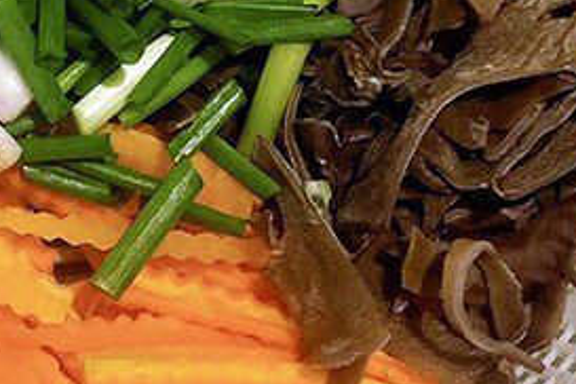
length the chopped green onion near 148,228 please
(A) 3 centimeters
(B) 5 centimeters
A

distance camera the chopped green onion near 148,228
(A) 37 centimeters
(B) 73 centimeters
A

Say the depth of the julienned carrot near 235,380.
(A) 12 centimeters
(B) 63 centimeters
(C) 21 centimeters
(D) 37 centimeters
D

